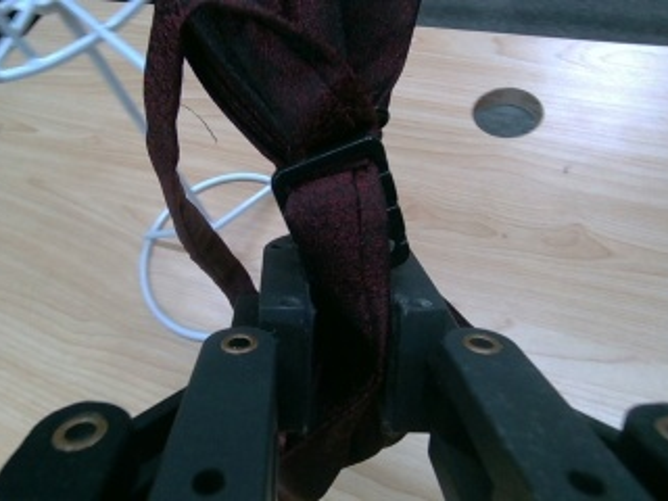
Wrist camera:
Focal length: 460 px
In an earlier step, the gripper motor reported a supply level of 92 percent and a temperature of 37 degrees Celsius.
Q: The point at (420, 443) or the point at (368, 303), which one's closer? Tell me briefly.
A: The point at (368, 303) is closer.
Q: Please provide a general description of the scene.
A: A black gripper reaches over a light wood-grain surface, with dark maroon fabric passing between its jaws. The fabric is fitted with a black buckle, and a pale cable lies in loops to the left.
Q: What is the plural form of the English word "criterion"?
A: Criteria
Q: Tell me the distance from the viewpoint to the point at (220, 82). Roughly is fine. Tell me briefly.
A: That's 8 centimetres.
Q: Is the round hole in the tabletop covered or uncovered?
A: The round hole is uncovered.
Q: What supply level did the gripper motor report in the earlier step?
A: 92 percent
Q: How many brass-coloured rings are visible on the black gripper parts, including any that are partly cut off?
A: Four brass-coloured rings are visible.
